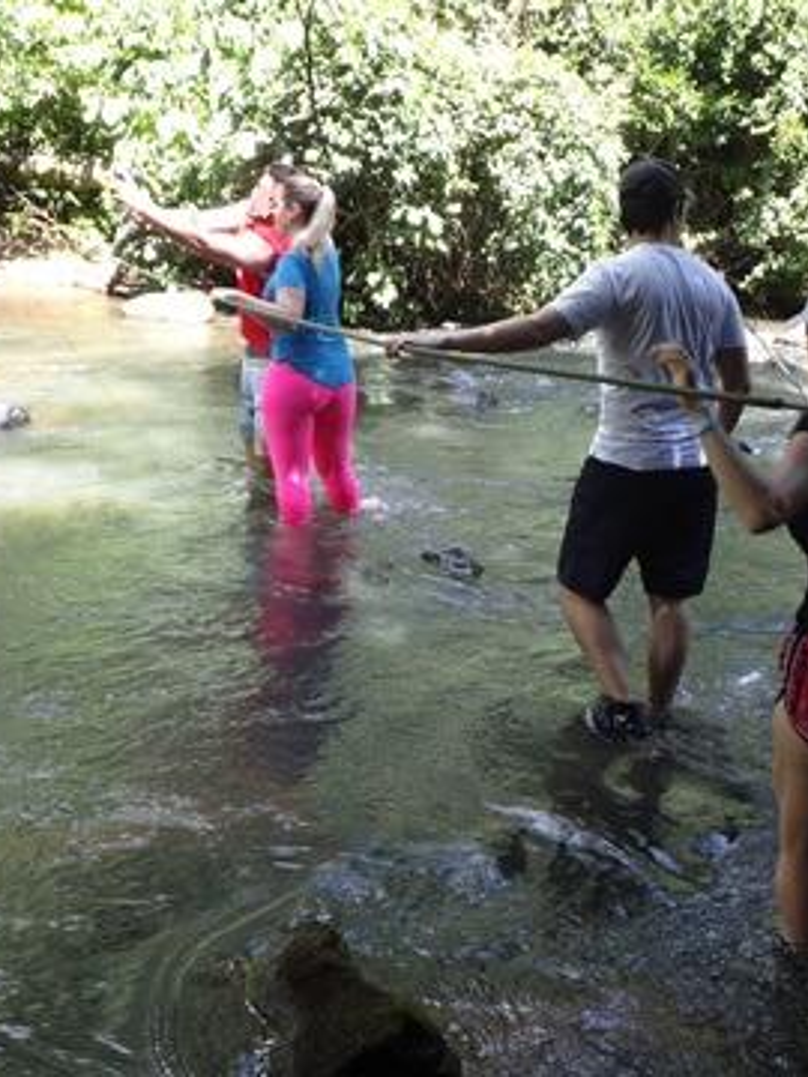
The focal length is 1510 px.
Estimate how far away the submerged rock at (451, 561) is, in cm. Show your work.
Edges: (418, 554), (484, 570)
Actual size ≈ 33.8 cm
Size in pixels = √((484 - 418)² + (570 - 554)²) = 68 px
Depth = focal length × actual size / size in pixels = 1510 × 33.8 / 68 = 750.6 cm
